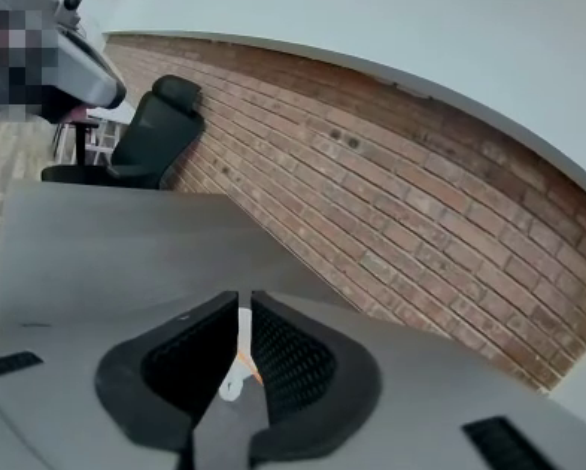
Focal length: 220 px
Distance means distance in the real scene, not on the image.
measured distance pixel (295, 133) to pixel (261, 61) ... 40.9 cm
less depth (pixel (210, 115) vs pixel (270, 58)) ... pixel (270, 58)
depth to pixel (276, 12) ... 59.8 cm
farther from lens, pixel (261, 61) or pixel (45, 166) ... pixel (45, 166)
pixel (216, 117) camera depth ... 95.6 cm
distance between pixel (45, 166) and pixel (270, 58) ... 203.2 cm
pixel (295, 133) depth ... 78.5 cm
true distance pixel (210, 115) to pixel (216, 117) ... 4.8 cm
